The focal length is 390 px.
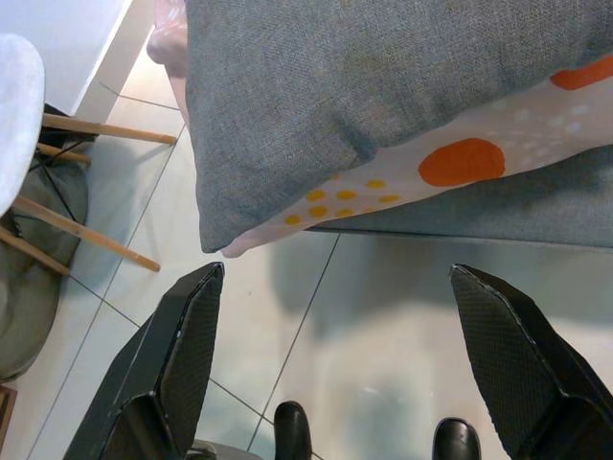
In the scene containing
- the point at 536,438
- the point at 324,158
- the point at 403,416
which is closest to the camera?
the point at 536,438

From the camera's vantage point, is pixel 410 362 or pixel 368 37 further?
pixel 410 362

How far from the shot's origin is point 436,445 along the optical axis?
2.037ft

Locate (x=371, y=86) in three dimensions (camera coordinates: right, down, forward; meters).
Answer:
(0.028, -0.055, 0.156)

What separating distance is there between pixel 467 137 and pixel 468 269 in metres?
0.181

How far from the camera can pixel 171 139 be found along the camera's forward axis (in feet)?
3.708

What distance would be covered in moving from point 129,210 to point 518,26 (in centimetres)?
116.8

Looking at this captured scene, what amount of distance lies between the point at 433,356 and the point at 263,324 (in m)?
0.359

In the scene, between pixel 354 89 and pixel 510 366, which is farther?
pixel 354 89

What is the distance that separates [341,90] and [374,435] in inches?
27.04

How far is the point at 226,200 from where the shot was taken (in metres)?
0.203

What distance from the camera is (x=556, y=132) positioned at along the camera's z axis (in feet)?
0.820

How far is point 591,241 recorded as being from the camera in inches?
11.29

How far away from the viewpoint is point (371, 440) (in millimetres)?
678

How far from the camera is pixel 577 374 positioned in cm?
7.0

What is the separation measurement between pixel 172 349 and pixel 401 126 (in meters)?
0.140

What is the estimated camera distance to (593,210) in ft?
0.913

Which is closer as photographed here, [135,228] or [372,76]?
[372,76]

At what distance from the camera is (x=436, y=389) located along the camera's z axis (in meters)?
0.654

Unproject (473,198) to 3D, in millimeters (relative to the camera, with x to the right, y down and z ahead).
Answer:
(142, -19, 318)

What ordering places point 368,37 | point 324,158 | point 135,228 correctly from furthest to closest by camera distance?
point 135,228 → point 324,158 → point 368,37

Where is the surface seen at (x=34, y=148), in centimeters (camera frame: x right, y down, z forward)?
(-49.5, -13.5, 71.0)

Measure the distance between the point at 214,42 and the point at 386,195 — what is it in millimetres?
182
